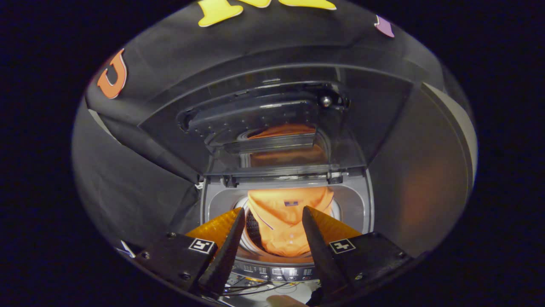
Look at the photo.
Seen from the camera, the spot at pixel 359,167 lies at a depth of 21 centimetres.
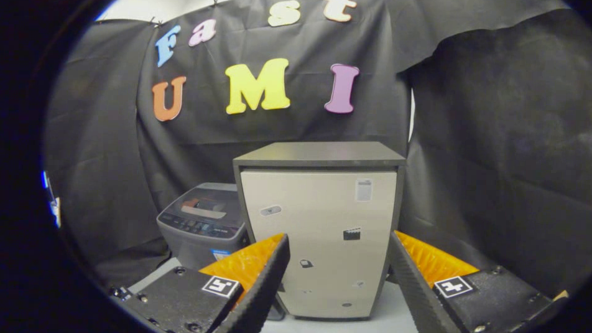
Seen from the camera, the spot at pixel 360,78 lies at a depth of 88 centimetres.
